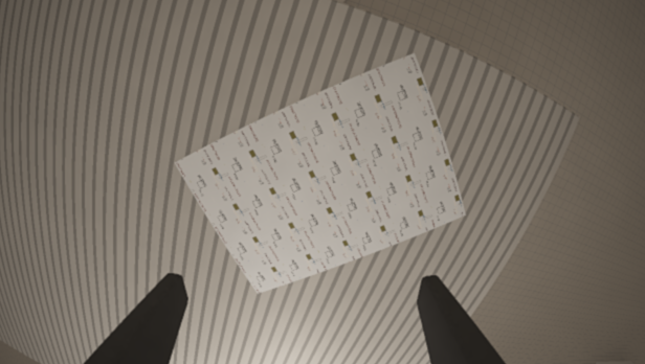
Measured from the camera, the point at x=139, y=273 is four hundred forty-four millimetres away.
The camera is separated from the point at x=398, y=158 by three hundred eighty-six millimetres.
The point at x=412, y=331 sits four hundred ninety millimetres from the camera.
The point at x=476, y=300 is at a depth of four hundred seventy-one millimetres.
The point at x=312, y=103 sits three hundred sixty-one millimetres from the camera.
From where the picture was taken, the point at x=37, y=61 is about three hundred twenty-four millimetres away.
